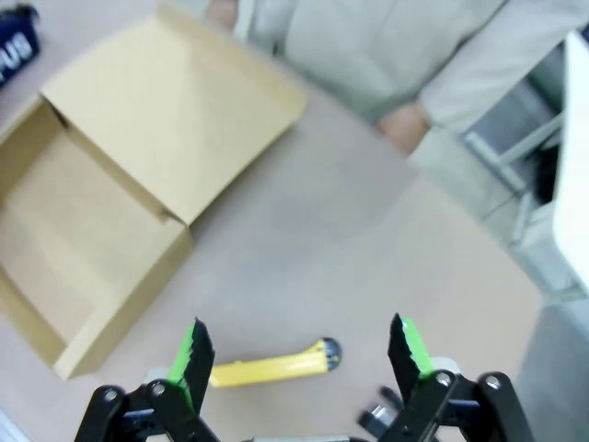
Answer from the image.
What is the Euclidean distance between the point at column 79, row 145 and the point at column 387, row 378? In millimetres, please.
It comes to 470 mm.
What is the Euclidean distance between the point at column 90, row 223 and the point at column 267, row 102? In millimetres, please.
It comes to 242 mm.
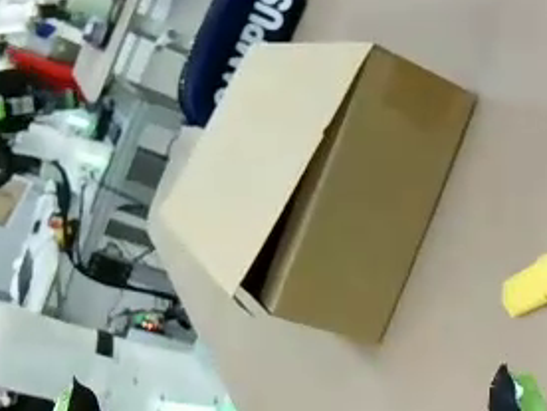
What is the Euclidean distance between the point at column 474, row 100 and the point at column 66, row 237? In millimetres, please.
It comes to 2226 mm.
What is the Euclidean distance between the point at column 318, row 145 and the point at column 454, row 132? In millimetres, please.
It comes to 91 mm.
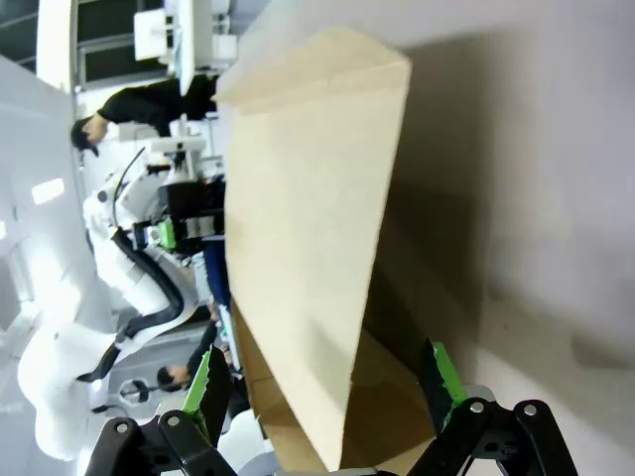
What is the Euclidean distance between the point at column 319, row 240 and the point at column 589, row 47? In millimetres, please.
It comes to 134 mm.
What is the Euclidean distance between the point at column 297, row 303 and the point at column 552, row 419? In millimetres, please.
It comes to 130 mm.
